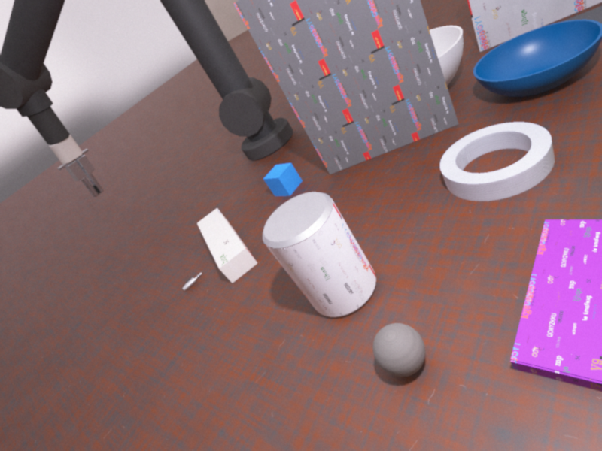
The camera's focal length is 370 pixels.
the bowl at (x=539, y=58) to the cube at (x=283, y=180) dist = 41.2 centimeters
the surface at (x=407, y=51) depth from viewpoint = 47.5 centimeters
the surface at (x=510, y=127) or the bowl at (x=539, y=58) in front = the surface at (x=510, y=127)
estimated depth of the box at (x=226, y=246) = 53.3 centimeters
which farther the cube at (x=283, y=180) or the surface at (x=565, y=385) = the cube at (x=283, y=180)
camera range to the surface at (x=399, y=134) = 54.7 centimeters
